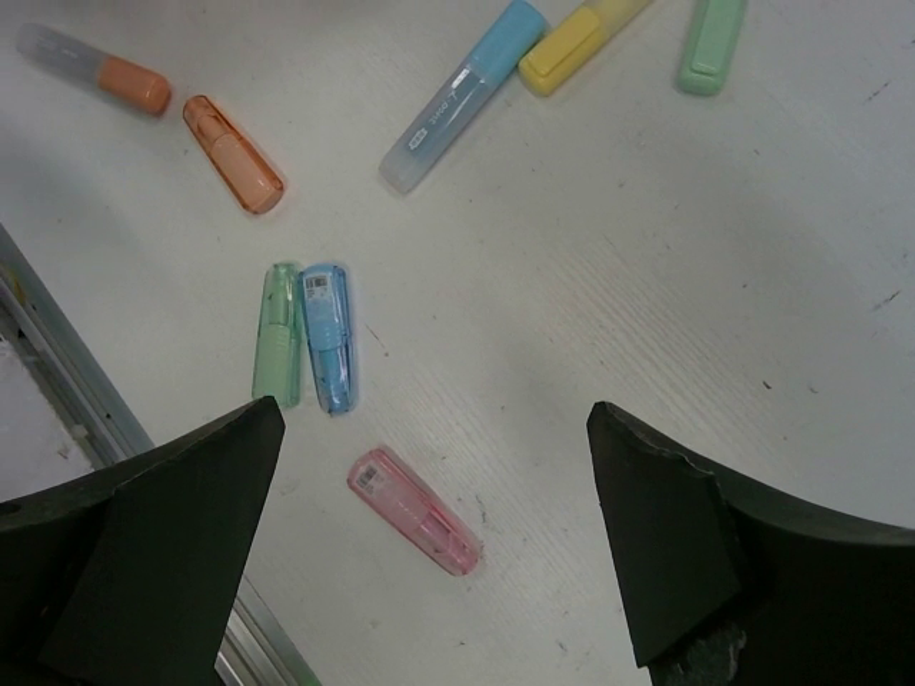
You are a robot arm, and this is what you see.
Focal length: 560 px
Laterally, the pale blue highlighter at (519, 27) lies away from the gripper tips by 4 centimetres to the right.
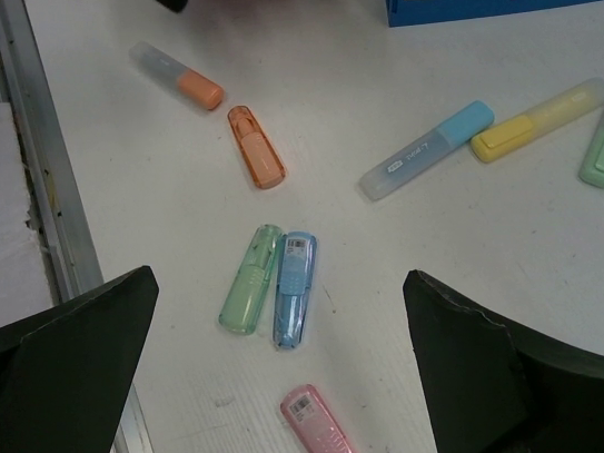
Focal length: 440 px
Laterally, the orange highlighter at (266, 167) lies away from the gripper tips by 2 centimetres to the left.
